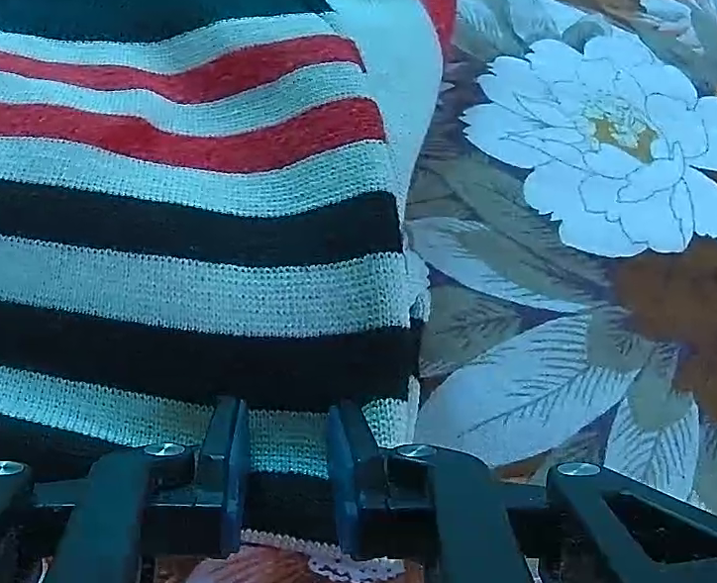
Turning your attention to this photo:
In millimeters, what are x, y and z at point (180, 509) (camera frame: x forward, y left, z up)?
(88, 22, -28)

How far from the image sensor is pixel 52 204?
0.178 meters

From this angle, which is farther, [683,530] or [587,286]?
[587,286]

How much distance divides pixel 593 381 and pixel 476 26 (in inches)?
7.32

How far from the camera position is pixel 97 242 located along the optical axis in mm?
175

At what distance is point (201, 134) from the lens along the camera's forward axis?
21.1cm

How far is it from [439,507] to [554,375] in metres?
0.119

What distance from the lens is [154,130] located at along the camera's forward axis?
208 mm

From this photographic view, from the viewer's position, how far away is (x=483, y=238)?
0.225 metres

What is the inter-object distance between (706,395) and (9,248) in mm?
194

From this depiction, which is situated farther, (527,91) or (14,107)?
(527,91)

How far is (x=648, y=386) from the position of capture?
196 mm

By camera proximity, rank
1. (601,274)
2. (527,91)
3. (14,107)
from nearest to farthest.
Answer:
1. (14,107)
2. (601,274)
3. (527,91)

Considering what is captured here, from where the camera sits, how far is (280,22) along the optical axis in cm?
24.1

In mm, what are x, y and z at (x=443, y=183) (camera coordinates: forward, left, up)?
(238, -28, 35)

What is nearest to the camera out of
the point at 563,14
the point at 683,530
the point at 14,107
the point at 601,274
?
the point at 683,530

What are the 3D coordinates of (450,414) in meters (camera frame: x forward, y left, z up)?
(0.181, -0.023, -0.030)

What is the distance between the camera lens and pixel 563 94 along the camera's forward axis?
28.7 centimetres

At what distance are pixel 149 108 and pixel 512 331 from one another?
12.6cm

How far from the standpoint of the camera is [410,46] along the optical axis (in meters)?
0.263

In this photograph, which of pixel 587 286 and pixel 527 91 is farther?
pixel 527 91

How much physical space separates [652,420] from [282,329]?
4.06 inches

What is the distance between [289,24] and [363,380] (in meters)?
0.140
